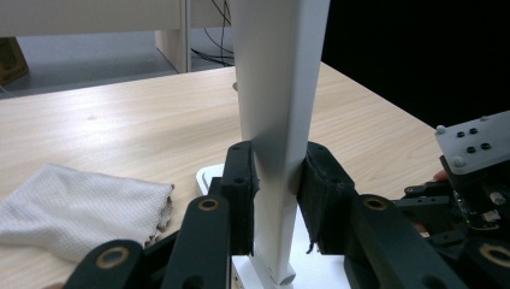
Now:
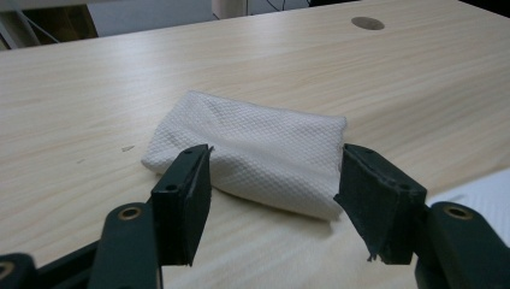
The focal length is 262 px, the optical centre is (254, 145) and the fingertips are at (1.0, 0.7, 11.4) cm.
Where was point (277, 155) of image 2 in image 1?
[106, 220]
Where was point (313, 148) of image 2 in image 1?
[139, 212]
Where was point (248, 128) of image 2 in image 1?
[91, 196]
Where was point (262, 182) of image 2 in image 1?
[77, 247]
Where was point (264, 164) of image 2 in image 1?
[82, 232]
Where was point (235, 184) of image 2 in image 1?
[58, 249]
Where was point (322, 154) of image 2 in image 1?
[145, 217]
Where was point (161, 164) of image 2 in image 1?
[1, 233]
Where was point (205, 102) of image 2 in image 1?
[57, 175]
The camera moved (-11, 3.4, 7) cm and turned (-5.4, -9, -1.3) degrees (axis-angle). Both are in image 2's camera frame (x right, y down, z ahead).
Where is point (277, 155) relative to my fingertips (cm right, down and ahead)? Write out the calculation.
Same point in image 1: (106, 220)
Lens distortion: small
Corrected for the turn = (106, 220) rotated by (5.4, 9, 1.3) degrees = (157, 187)
Shift in x = 157 - 277 = -120 px
Pixels from centre = 157 - 254 = -97 px
Depth = (focal length * move right - pixels from centre * move ahead) / shift = (262 * (-11) - (-97) * 7) / (-120) = (-2882 - (-679)) / (-120) = -2203 / (-120) = 18.4 cm
Right of the camera = (x - centre x) * depth / focal length = (277 - 254) * 18.4 / 262 = 1.6 cm
Down from the camera = (y - centre y) * depth / focal length = (155 - 145) * 18.4 / 262 = 0.7 cm
Offset = (right, down, depth) - fingertips = (1.6, 0.7, 18.4) - (1.0, 0.7, 11.4) = (0.6, 0.0, 7.0) cm
Between the fingers? no
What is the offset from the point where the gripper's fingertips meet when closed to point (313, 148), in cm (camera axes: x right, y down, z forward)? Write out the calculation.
Same point in image 1: (139, 212)
Lens distortion: small
Corrected for the turn = (139, 212) rotated by (5.4, 9, 1.3) degrees = (186, 181)
Shift in x = 186 - 313 = -127 px
Pixels from centre = 186 - 254 = -68 px
Depth = (focal length * move right - pixels from centre * move ahead) / shift = (262 * (-11) - (-68) * 7) / (-127) = (-2882 - (-476)) / (-127) = -2406 / (-127) = 18.9 cm
Right of the camera = (x - centre x) * depth / focal length = (313 - 254) * 18.9 / 262 = 4.3 cm
Down from the camera = (y - centre y) * depth / focal length = (148 - 145) * 18.9 / 262 = 0.2 cm
Offset = (right, down, depth) - fingertips = (4.3, 0.2, 18.9) - (1.0, 0.7, 11.4) = (3.3, -0.5, 7.5) cm
Between the fingers? no
